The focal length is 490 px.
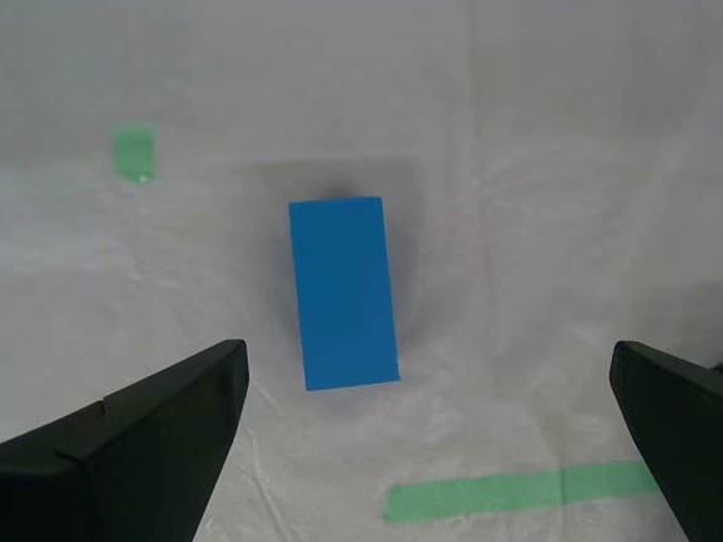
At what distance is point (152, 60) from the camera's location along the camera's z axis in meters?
0.241

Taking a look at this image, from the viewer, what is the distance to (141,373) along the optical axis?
9.31 inches

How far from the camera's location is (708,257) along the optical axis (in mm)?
256

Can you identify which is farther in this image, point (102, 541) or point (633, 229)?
point (633, 229)

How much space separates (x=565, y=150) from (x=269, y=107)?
0.151 metres

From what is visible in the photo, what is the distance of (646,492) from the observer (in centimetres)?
25.1

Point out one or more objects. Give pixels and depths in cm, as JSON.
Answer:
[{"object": "block", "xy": [342, 293], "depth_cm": 20.4}, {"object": "tape strip", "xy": [522, 489], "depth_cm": 24.5}]

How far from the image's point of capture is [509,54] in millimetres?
250

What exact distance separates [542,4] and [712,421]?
24.3cm

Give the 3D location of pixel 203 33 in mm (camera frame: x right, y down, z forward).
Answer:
(-76, -116, 242)

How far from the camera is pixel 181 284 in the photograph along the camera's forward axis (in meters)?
0.238

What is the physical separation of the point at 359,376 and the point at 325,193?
0.302 feet

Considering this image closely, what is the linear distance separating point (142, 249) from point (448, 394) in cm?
16.4

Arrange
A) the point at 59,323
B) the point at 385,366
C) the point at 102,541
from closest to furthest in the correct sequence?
the point at 102,541
the point at 385,366
the point at 59,323

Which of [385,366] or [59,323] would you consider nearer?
[385,366]

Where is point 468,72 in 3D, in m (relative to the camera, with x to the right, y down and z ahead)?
(0.054, -0.101, 0.248)

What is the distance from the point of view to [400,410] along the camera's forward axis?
9.49 inches

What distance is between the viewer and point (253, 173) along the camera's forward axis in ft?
0.792
